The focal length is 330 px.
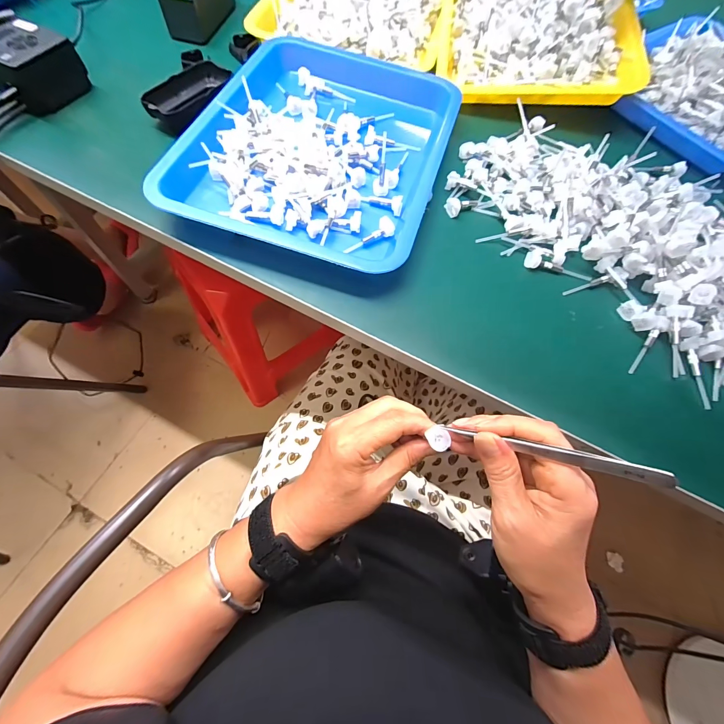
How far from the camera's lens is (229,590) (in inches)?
9.62

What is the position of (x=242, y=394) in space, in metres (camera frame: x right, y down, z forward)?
(-0.377, 0.101, 1.056)

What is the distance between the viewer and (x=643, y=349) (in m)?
0.318

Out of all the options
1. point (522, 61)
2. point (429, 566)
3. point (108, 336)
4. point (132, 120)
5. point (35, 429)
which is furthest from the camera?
point (108, 336)

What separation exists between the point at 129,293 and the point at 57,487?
0.609m

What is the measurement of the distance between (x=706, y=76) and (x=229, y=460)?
120.5 cm

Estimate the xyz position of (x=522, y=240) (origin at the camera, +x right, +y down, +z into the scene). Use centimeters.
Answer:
(17.1, -13.0, 35.8)

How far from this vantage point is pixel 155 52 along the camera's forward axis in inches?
20.12

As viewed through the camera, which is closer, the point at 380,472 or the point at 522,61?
the point at 380,472

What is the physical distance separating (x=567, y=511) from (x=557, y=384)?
0.150 metres

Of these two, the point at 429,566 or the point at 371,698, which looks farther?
the point at 429,566

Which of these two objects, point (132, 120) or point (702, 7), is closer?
point (132, 120)

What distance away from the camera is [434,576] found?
327 mm

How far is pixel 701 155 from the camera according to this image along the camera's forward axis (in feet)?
1.415

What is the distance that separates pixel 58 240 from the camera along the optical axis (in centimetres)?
74.9

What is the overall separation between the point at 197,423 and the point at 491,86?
104.0 centimetres

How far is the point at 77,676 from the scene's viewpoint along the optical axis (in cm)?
22.5

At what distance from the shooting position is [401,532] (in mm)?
365

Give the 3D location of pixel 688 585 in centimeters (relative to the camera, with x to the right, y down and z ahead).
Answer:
(82.3, 56.3, 84.3)

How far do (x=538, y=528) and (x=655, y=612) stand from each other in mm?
1090

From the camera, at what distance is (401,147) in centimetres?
41.0

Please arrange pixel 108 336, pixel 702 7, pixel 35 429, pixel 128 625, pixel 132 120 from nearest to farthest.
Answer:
pixel 128 625 → pixel 132 120 → pixel 702 7 → pixel 35 429 → pixel 108 336

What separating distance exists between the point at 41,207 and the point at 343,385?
0.870 metres
